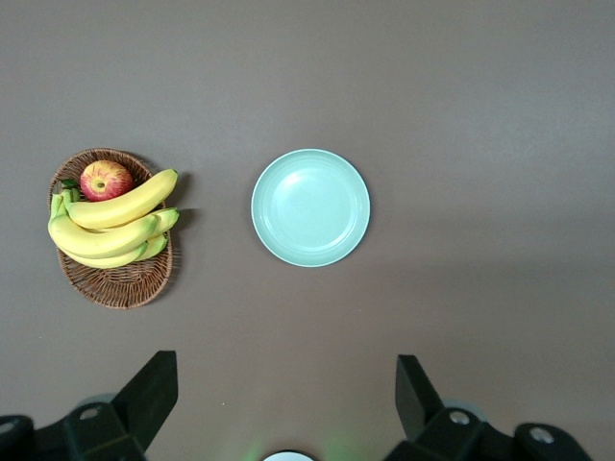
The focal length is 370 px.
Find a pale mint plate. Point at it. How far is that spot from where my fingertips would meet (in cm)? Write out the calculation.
Where the fingertips would meet: at (287, 375), depth ~ 16.4 cm
Pale mint plate: at (310, 197), depth ~ 64.0 cm
Forward = object depth - fingertip depth = 64.0 - 16.4 = 47.6 cm
Right of the fingertips ~ 1.1 cm
Down from the fingertips ~ -12.6 cm
Distance = sqrt(forward**2 + right**2 + down**2) = sqrt(47.6**2 + 1.1**2 + (-12.6)**2) = 49.3 cm
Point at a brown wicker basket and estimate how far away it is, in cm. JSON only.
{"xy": [127, 287], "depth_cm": 67.6}
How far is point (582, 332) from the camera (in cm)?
66.3
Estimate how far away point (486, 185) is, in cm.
62.9
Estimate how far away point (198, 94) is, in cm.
62.3
